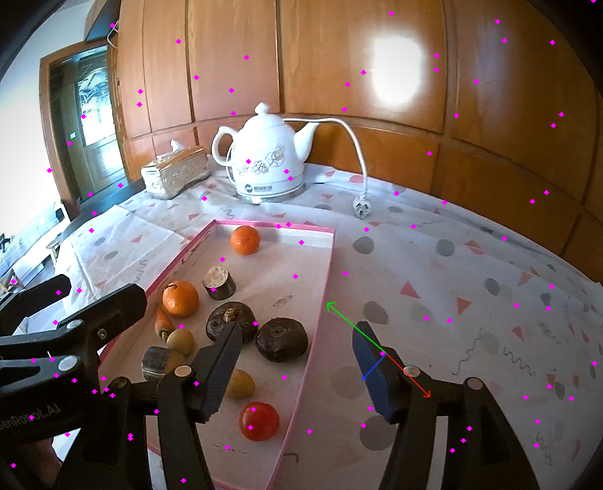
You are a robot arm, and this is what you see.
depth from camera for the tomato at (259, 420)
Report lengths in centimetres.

13 cm

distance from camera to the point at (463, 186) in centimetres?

36 cm

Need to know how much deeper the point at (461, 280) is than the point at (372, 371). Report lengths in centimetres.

18 cm

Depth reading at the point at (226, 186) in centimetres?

52 cm

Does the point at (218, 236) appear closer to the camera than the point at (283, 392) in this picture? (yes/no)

No

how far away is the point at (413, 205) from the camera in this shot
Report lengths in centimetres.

42 cm

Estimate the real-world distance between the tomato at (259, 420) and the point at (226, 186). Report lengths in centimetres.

51 cm

